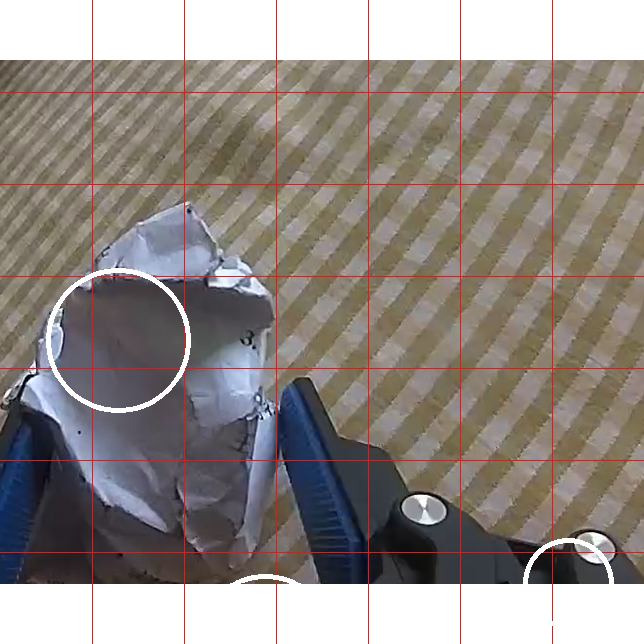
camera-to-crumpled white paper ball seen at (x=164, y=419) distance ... 9.3 cm
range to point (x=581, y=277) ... 12.9 cm
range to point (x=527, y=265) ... 13.4 cm
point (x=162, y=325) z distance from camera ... 9.5 cm
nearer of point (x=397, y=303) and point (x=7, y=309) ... point (x=397, y=303)
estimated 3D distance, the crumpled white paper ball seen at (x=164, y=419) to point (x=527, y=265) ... 8.8 cm
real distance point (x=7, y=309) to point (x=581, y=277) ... 17.1 cm
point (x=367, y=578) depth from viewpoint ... 7.5 cm
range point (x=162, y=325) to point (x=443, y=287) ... 7.1 cm
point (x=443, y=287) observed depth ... 13.9 cm
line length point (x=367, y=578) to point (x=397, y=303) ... 7.7 cm
